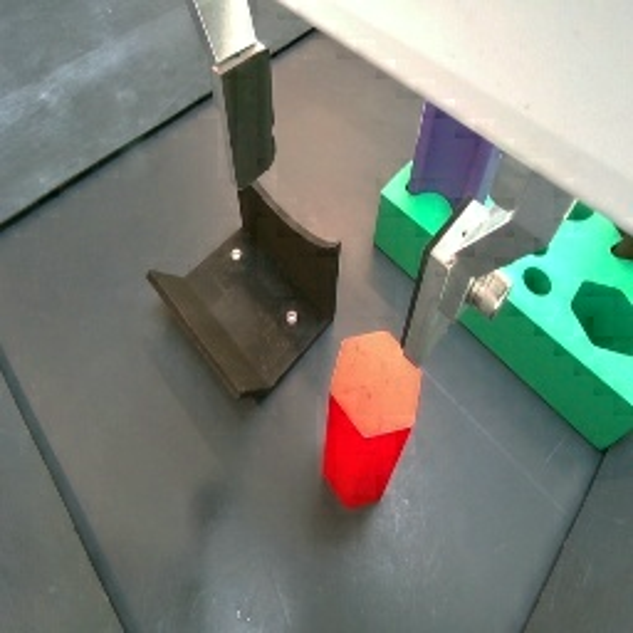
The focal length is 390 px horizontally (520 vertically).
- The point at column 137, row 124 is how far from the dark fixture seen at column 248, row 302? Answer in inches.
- Approximately 9.4 inches.
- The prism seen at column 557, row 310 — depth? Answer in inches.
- Approximately 11.4 inches.
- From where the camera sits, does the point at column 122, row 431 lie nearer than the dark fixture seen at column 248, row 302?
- Yes.
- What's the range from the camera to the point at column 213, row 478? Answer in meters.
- Approximately 0.284 meters.
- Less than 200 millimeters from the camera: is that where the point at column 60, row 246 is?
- No.
